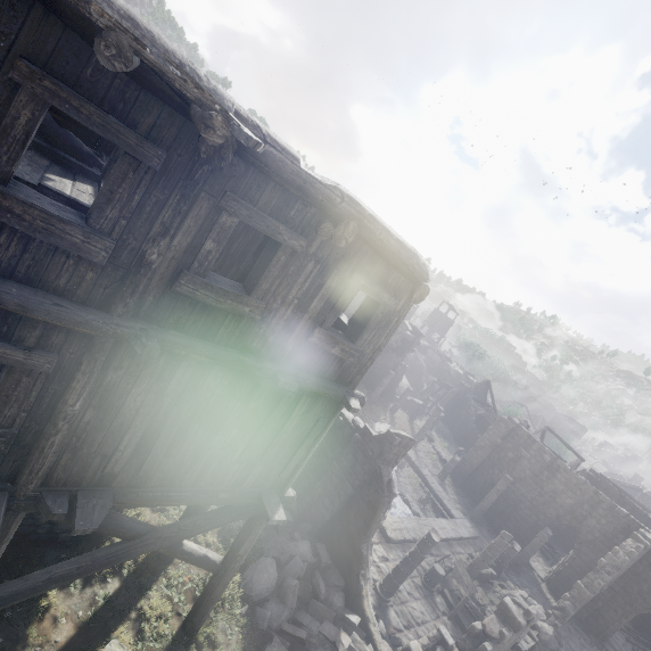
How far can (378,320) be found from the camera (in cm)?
680

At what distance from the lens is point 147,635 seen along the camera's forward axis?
8.18m

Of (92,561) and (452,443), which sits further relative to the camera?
(452,443)

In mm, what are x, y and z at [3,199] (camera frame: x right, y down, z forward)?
(-3075, -1210, 3497)

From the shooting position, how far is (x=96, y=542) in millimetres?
8869

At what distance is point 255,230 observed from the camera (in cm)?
802

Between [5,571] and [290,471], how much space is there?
5.89m

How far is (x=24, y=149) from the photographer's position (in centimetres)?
344

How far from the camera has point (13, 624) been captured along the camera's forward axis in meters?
6.94

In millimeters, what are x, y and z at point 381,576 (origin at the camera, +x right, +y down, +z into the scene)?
(2333, 10303, 15242)

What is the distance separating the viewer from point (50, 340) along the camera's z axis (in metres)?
4.37

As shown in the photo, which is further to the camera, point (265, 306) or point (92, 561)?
point (92, 561)

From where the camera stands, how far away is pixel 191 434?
6024 millimetres

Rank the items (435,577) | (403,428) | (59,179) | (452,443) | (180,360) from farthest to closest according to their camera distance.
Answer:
(452,443), (403,428), (435,577), (59,179), (180,360)

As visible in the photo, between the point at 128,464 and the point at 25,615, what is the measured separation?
4567 millimetres

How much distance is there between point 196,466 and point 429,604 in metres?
14.7

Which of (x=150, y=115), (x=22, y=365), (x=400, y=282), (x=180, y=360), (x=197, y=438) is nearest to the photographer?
(x=150, y=115)

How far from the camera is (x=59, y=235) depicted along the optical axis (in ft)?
12.6

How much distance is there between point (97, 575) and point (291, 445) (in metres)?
5.48

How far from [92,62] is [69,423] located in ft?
13.9

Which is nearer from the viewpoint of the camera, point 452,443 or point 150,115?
point 150,115

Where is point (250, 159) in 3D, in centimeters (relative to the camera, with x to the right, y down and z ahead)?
(-91, -204, 443)

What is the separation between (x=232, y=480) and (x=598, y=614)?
2712 cm
